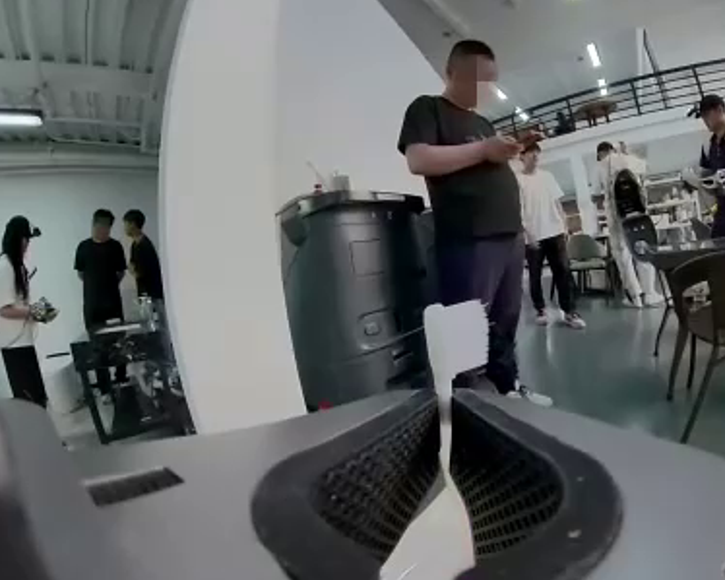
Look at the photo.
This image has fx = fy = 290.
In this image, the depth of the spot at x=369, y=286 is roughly 1045 mm.
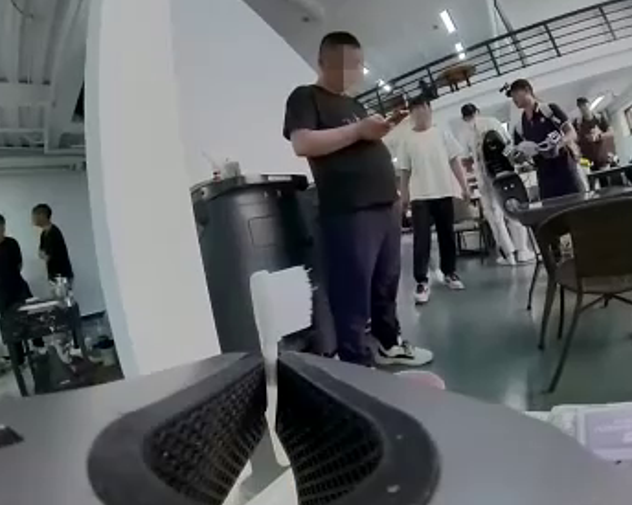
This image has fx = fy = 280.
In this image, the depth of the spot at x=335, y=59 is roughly 985 mm.
